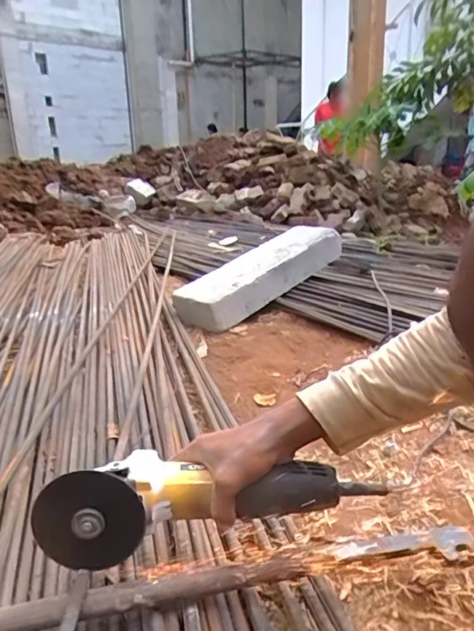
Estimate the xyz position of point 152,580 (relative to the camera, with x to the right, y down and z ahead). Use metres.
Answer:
(-0.081, 0.254, 0.478)

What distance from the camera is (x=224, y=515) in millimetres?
479

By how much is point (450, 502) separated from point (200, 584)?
0.402 meters

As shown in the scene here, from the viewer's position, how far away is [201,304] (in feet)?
4.687

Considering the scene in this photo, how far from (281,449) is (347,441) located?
0.069 m

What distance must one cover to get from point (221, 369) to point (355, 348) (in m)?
0.337

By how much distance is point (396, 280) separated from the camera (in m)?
1.911

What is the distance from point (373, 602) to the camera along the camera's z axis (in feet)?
1.742

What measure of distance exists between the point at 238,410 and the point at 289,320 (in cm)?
54.2

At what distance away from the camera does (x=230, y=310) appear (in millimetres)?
1429

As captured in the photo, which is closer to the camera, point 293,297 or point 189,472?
point 189,472

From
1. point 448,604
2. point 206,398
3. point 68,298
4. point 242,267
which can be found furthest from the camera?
point 68,298

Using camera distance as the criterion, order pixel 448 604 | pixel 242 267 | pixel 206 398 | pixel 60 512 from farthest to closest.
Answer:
pixel 242 267
pixel 206 398
pixel 448 604
pixel 60 512

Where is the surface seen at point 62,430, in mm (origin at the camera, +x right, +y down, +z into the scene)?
(-303, 200, 864)

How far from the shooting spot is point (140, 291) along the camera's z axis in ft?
5.387

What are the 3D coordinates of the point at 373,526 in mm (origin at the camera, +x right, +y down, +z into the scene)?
(176, 272, 643)

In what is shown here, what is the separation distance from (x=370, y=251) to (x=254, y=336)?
3.466 ft

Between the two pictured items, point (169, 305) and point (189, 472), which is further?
point (169, 305)

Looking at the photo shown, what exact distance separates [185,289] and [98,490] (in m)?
0.997

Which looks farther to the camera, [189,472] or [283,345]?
[283,345]

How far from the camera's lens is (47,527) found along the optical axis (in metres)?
0.461

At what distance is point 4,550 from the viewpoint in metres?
0.575

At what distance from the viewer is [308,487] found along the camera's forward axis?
1.643ft
